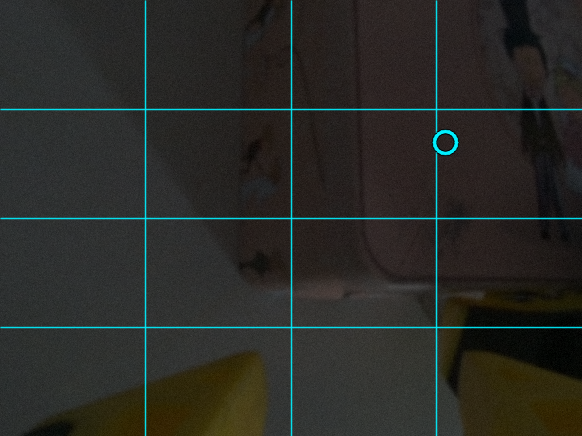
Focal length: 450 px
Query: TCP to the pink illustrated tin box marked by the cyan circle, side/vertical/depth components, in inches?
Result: Right 1.1 in, then up 1.0 in, then forward 3.1 in
